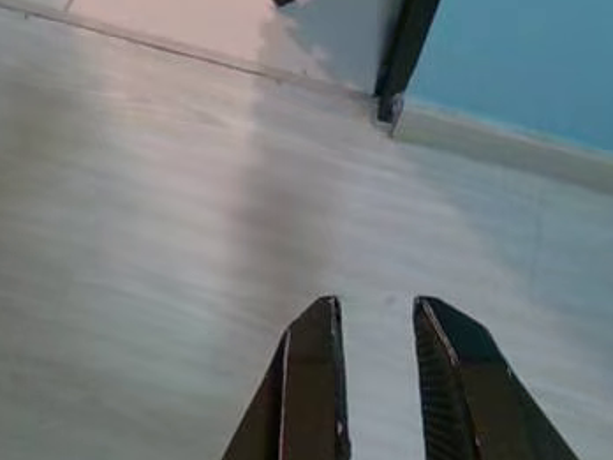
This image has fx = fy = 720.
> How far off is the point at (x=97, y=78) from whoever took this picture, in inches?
approximately 35.4 inches
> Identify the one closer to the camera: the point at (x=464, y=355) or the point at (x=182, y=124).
the point at (x=464, y=355)
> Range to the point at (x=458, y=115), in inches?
approximately 32.4 inches
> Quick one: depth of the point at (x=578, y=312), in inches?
approximately 32.1 inches
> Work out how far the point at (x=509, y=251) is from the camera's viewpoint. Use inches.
approximately 33.0 inches
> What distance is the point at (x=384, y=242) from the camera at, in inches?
approximately 32.8 inches
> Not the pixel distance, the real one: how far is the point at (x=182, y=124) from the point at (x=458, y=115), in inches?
approximately 13.1 inches
